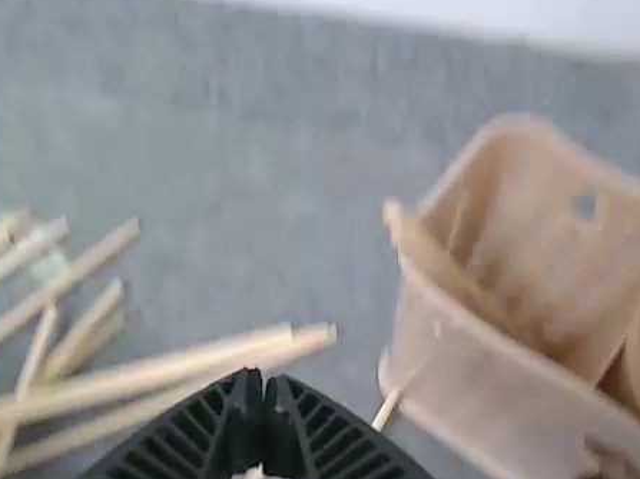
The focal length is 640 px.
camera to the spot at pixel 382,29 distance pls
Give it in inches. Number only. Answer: 17.8
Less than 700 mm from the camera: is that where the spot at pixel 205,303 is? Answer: yes
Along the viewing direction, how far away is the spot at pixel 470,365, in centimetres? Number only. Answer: 23.1
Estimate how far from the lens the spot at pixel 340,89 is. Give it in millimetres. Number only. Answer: 429
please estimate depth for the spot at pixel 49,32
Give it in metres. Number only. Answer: 0.459
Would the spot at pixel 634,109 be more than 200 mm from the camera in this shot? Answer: yes
